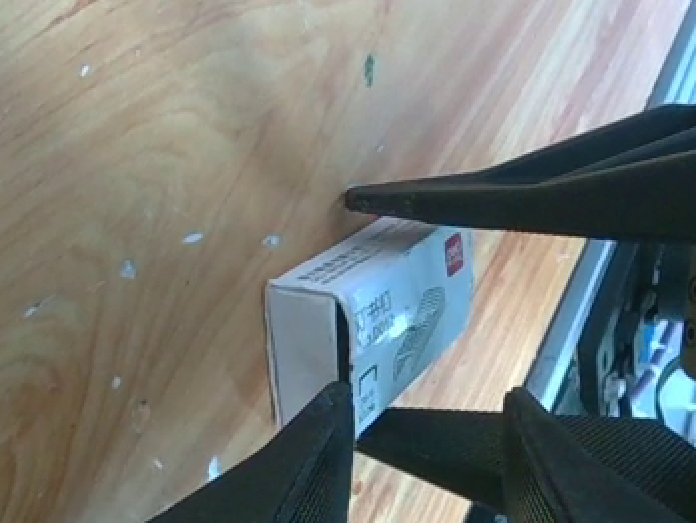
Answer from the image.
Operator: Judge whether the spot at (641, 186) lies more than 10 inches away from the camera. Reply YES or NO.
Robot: NO
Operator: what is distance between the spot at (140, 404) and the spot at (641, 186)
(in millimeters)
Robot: 85
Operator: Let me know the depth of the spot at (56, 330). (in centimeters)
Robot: 11.6
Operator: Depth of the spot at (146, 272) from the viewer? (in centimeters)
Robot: 12.9
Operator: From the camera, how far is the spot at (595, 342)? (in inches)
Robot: 14.6
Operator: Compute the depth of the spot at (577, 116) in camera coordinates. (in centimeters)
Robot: 31.1
